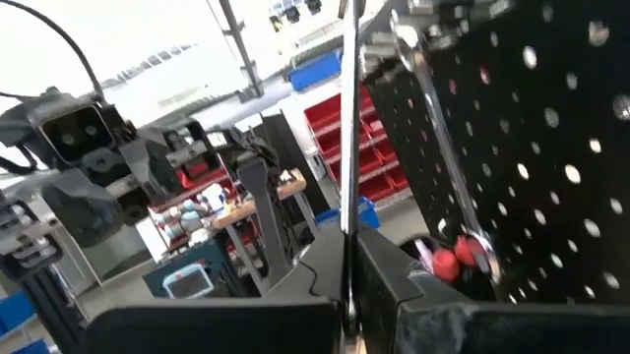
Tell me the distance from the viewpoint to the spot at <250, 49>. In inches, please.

About 128.8 in from the camera.

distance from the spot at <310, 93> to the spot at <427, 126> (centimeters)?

Roughly 337.5 cm in a straight line.

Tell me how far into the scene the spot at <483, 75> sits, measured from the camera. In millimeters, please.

150 mm, roughly.

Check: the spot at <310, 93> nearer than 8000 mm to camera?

Yes.

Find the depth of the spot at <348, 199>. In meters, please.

Maybe 0.094 m.

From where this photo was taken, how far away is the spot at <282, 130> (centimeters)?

Roughly 367.2 cm from the viewpoint.

